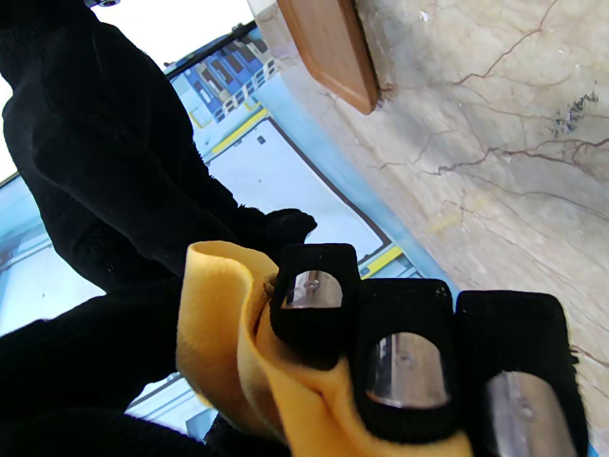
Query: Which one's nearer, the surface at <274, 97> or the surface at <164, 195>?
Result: The surface at <164, 195> is closest.
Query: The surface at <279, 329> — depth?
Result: Estimated at 6.5 centimetres.
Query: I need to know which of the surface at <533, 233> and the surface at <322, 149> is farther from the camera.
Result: Farther: the surface at <322, 149>
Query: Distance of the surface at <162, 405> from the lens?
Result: Depth: 50.5 centimetres.
